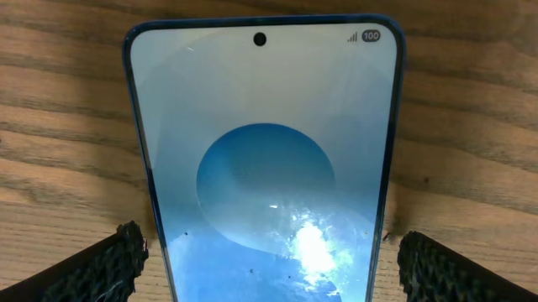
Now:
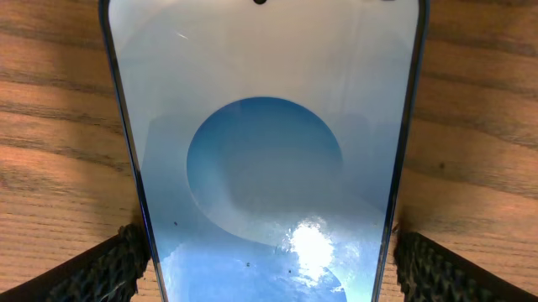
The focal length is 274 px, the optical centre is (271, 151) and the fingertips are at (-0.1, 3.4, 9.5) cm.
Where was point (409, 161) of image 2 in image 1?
[397, 176]
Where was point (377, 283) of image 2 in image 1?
[369, 287]
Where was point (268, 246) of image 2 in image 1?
[269, 253]
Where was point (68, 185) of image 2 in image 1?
[90, 200]
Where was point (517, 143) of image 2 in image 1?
[493, 160]
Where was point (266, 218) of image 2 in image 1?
[267, 228]
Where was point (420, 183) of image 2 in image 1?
[408, 195]
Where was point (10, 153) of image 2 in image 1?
[39, 171]
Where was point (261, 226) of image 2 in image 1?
[262, 235]
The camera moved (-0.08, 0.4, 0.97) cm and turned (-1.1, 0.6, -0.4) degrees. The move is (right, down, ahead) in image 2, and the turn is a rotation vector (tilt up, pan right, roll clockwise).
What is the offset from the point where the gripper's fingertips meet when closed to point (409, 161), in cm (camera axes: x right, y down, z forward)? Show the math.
Same point in image 1: (397, 176)
Lens distortion: small
With the camera's turn undone = (397, 176) rotated by (1.1, -0.6, 0.4) degrees = (393, 171)
Disparity in x = 393 − 409 = -16 px
Pixels from centre = 393 − 271 = 122 px
Depth = (focal length × move right − pixels from centre × move ahead) ÷ disparity = (274 × (-0.08) − 122 × 0.97) ÷ (-16) = (-21.92 − 118.34) ÷ (-16) = -140.26 ÷ (-16) = 8.8 cm
Right of the camera = (x − centre x) × depth ÷ focal length = (409 − 271) × 8.8 ÷ 274 = 4.4 cm
Down from the camera = (y − centre y) × depth ÷ focal length = (161 − 151) × 8.8 ÷ 274 = 0.3 cm
From the fingertips = (right, down, depth) − fingertips = (4.4, 0.3, 8.8) − (-0.1, 3.4, 9.5) = (4.5, -3.1, -0.7) cm
Would the fingertips close on that exact spot? no
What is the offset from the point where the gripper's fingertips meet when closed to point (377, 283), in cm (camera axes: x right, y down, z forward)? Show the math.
Same point in image 1: (369, 287)
Lens distortion: small
With the camera's turn undone = (369, 287) rotated by (1.1, -0.6, 0.4) degrees = (364, 281)
Disparity in x = 364 − 377 = -13 px
Pixels from centre = 364 − 271 = 93 px
Depth = (focal length × move right − pixels from centre × move ahead) ÷ disparity = (274 × (-0.08) − 93 × 0.97) ÷ (-13) = (-21.92 − 90.21) ÷ (-13) = -112.13 ÷ (-13) = 8.6 cm
Right of the camera = (x − centre x) × depth ÷ focal length = (377 − 271) × 8.6 ÷ 274 = 3.3 cm
Down from the camera = (y − centre y) × depth ÷ focal length = (283 − 151) × 8.6 ÷ 274 = 4.1 cm
From the fingertips = (right, down, depth) − fingertips = (3.3, 4.1, 8.6) − (-0.1, 3.4, 9.5) = (3.4, 0.7, -0.9) cm
Would the fingertips close on that exact spot? maybe
